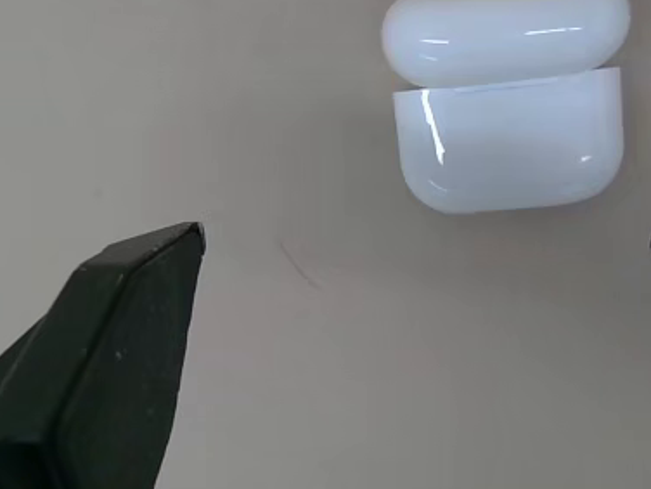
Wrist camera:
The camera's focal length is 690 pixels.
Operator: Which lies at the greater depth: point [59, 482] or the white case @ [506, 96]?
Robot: the white case @ [506, 96]
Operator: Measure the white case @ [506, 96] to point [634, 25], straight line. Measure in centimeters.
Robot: about 3.4 cm
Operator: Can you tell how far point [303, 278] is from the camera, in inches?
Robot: about 6.4 in
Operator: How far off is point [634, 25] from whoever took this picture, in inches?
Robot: about 5.7 in
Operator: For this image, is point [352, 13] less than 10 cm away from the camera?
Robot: no
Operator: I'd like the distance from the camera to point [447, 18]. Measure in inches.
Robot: about 5.3 in
